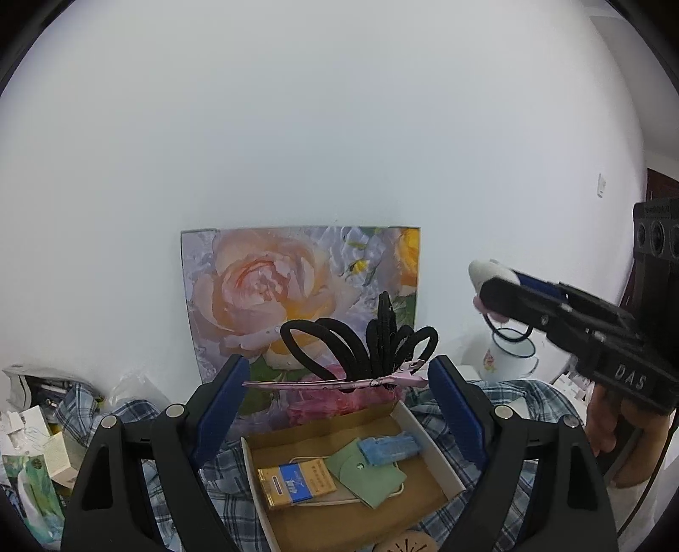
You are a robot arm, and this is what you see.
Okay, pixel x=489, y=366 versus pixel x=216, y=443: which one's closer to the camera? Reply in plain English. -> Pixel x=216, y=443 is in front.
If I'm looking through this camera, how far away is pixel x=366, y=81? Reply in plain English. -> That's 25.3cm.
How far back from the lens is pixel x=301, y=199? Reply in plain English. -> 29.2cm.
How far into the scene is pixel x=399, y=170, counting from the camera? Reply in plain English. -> 31.7cm, roughly.
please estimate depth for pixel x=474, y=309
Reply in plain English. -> 49.1cm.
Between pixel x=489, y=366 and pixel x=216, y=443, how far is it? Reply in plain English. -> 52.9cm or so.
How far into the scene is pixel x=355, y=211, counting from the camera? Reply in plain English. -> It's roughly 32.1cm from the lens.
